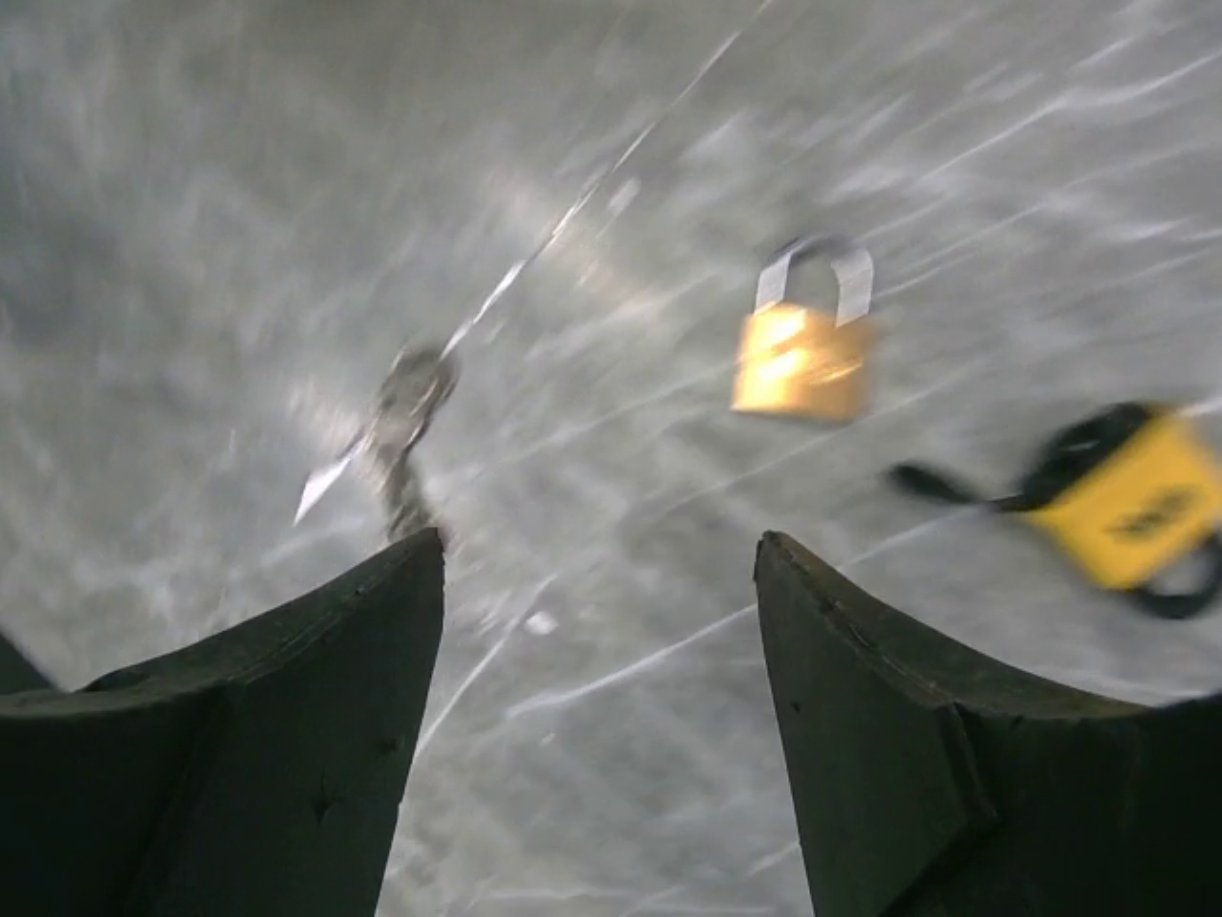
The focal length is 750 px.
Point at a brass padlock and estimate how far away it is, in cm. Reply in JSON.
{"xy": [804, 354], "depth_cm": 23.1}
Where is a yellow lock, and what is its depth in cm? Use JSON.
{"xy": [1142, 507], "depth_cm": 21.0}
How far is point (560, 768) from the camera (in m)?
0.248
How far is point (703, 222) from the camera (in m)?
0.245
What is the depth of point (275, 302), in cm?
25.3
